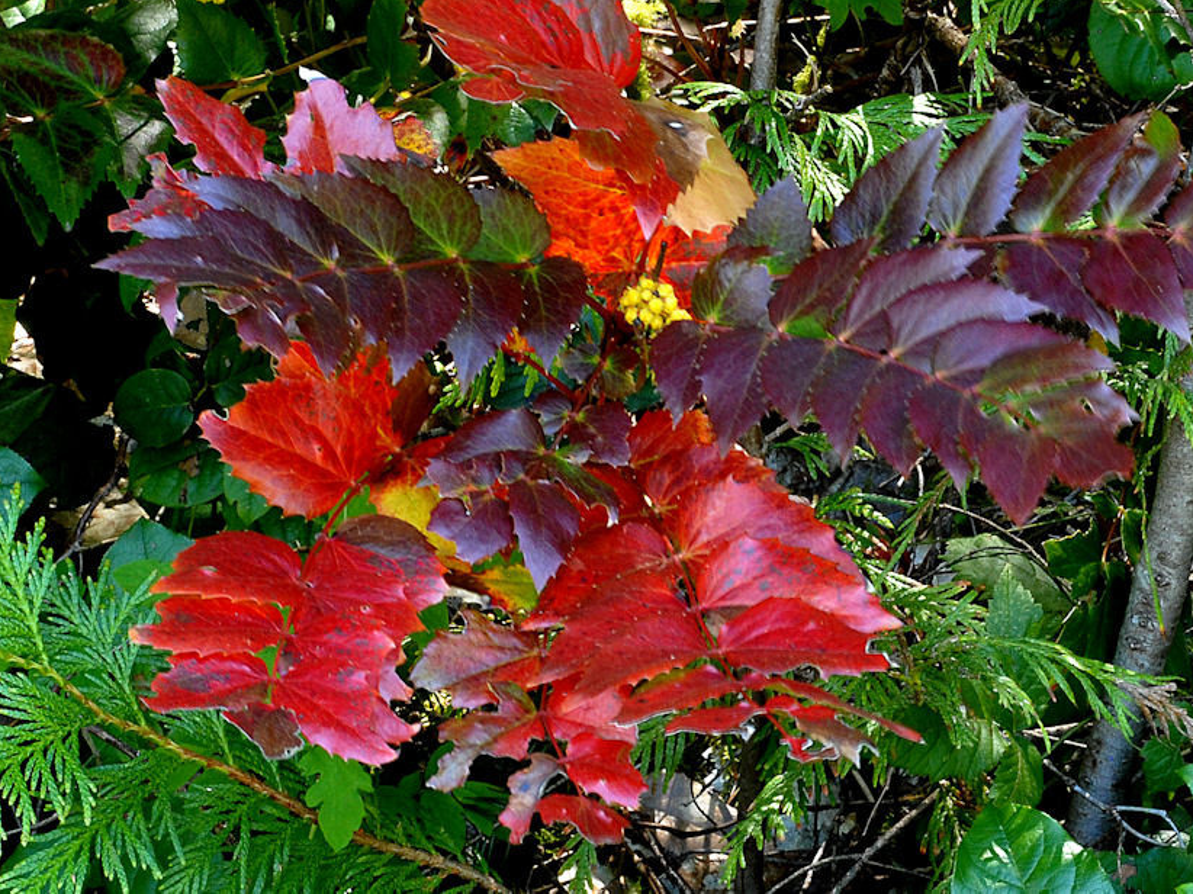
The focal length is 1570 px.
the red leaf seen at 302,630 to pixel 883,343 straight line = 0.201 m
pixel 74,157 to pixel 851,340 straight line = 0.428 m
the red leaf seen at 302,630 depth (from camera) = 0.489 m
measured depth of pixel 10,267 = 0.831 m
